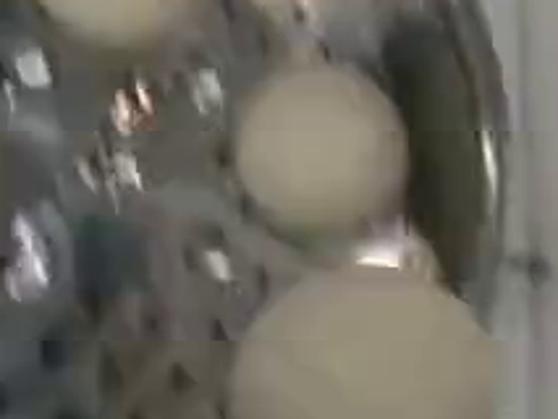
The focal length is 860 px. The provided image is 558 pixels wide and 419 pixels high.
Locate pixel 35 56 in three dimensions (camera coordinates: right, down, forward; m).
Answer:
(-0.095, -0.060, 0.344)

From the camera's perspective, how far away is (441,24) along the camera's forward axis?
34.6 cm

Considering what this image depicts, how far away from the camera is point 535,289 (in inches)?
22.75

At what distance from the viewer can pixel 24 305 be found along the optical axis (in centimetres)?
32.3

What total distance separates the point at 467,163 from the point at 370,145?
39 millimetres

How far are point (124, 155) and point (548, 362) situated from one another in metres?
0.342

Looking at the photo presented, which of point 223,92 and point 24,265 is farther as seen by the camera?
point 223,92

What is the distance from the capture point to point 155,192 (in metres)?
0.350

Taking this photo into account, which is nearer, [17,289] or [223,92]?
[17,289]

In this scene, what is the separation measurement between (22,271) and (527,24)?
0.439 meters

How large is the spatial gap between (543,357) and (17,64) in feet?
1.271

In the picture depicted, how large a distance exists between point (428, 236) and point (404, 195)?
2.2 cm

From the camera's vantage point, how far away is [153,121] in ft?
1.165

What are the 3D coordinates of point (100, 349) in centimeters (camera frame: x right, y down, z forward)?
(-6.8, 5.4, 33.0)

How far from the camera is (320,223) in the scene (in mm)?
354

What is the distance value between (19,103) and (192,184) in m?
0.074

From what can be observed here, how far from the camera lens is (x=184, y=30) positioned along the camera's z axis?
14.40 inches

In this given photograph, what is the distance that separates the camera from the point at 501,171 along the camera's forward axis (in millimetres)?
326

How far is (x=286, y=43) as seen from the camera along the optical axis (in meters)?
0.382

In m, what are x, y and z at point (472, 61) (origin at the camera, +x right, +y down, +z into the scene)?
(0.077, -0.058, 0.337)
